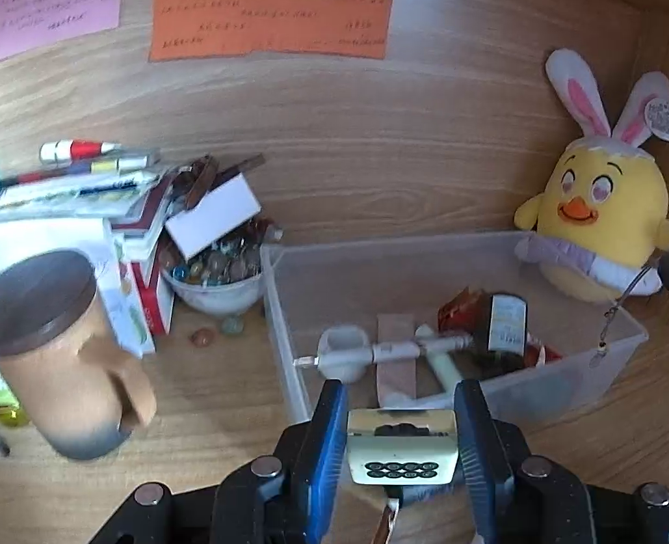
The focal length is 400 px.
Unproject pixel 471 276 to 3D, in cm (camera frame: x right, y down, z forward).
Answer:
(12.7, 0.3, 35.6)

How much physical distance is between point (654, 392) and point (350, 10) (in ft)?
1.445

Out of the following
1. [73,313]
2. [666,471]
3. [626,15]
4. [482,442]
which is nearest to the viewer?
[482,442]

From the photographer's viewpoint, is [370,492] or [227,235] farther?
[227,235]

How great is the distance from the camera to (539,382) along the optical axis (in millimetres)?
206

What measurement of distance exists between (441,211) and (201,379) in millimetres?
301

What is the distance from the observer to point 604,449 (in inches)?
8.82

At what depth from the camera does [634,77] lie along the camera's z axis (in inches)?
13.67

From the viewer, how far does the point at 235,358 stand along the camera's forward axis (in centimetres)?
30.5

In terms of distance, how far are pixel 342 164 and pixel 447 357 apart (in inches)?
8.08

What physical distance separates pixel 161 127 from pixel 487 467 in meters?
0.352

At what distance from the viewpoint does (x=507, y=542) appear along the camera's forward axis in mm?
58

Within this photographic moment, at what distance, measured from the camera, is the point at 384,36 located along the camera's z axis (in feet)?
1.029

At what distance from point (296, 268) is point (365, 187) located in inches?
5.31

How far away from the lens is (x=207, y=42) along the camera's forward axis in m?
0.286

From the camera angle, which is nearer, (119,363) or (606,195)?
(119,363)

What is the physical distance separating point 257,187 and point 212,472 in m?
0.251

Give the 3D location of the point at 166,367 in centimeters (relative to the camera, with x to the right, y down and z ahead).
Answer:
(-13.6, 7.3, 29.1)

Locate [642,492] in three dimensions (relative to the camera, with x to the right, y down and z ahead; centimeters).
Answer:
(6.0, 4.4, 5.3)

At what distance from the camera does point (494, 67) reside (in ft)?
1.133

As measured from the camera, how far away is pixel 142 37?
26.8 cm

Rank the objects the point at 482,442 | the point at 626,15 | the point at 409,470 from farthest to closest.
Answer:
the point at 626,15
the point at 409,470
the point at 482,442
